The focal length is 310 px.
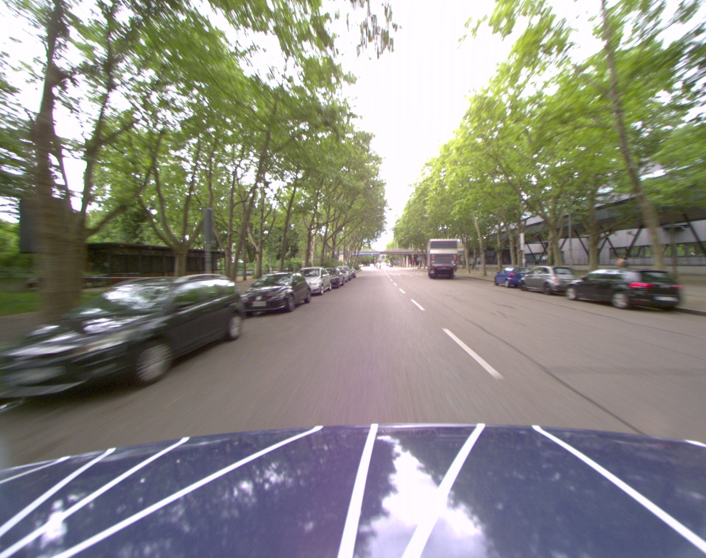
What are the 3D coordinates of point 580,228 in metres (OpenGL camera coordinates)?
(30.20, 6.68, -39.34)

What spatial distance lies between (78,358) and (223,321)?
9.10 ft

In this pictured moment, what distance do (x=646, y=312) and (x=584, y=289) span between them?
2043 millimetres

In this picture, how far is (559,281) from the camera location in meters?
14.6

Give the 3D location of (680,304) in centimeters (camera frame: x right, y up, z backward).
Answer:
(1031, -79, -919)

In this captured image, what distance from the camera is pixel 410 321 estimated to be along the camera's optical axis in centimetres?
894

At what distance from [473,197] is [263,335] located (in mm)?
24139

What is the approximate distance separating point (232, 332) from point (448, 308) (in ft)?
23.1

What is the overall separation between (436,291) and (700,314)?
404 inches

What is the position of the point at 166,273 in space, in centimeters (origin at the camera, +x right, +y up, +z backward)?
(-1880, 61, -3362)

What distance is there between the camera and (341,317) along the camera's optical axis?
1033 cm

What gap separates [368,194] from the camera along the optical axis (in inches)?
1084

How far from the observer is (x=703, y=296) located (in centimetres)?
1215

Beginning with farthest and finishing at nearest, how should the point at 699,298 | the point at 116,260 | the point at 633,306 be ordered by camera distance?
the point at 116,260 → the point at 699,298 → the point at 633,306

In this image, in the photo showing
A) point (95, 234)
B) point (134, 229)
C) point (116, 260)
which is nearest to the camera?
point (95, 234)

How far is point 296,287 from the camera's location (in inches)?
482

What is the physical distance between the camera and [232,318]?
7.63m

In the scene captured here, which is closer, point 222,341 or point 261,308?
point 222,341

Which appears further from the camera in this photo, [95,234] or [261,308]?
[95,234]

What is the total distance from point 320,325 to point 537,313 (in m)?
6.95

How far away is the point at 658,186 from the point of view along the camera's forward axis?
17.0 meters

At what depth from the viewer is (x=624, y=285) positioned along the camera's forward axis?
997 cm

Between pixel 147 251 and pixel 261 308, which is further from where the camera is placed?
pixel 147 251
